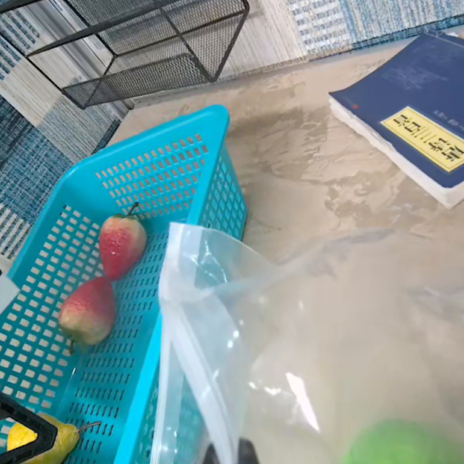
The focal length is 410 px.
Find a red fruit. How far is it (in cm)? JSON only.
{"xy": [88, 307], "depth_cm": 44.3}
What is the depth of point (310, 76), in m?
0.523
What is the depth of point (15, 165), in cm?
72.8
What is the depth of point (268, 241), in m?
0.407
